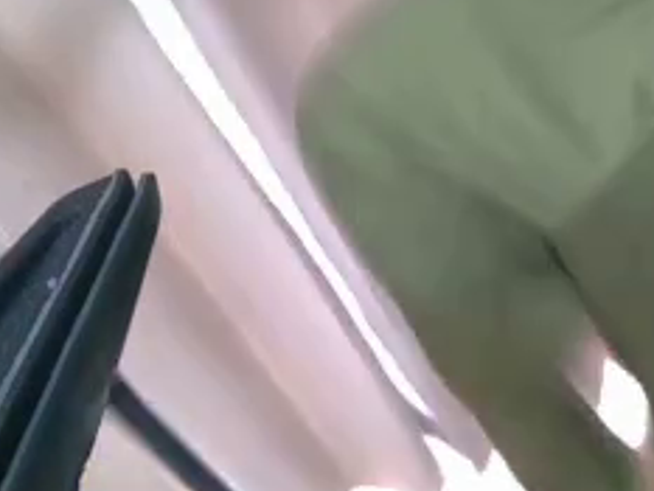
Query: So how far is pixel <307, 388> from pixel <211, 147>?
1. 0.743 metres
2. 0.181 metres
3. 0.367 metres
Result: 3
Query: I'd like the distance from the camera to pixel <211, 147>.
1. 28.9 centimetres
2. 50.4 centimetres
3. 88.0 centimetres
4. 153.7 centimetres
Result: 3
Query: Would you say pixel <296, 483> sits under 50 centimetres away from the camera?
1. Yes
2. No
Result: 2
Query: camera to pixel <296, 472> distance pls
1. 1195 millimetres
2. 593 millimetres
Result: 1
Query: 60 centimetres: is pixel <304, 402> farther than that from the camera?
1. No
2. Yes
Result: 2
